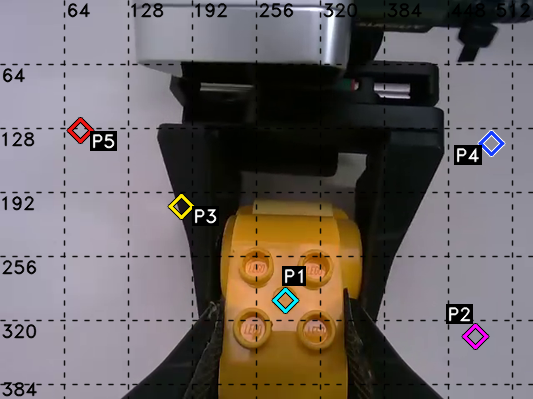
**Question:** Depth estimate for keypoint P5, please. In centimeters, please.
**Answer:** roughly 20.7 cm

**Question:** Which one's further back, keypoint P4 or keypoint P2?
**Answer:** keypoint P4

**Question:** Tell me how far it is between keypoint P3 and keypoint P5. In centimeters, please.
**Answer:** roughly 13.2 cm

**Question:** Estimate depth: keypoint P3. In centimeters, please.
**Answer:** roughly 12.3 cm

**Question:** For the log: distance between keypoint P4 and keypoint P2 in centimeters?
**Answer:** roughly 12.5 cm

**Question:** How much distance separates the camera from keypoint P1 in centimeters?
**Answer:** roughly 9.2 cm

